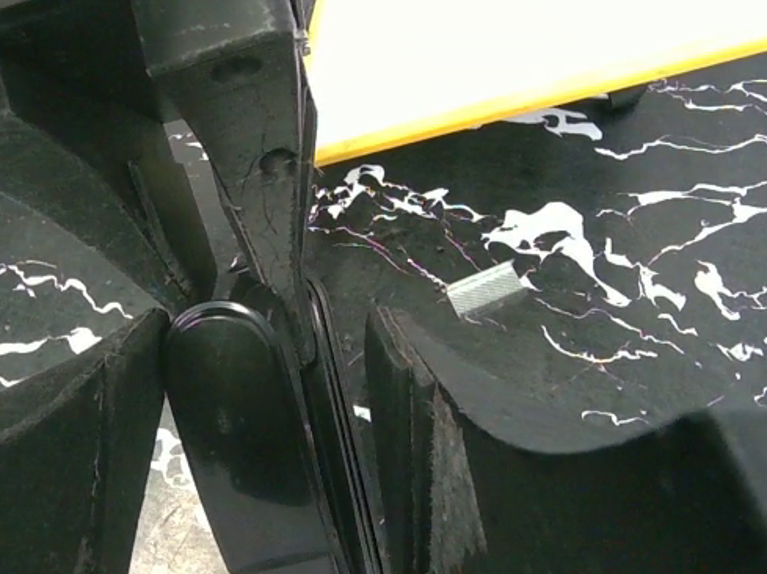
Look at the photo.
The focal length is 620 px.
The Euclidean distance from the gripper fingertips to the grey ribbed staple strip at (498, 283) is 13 centimeters.
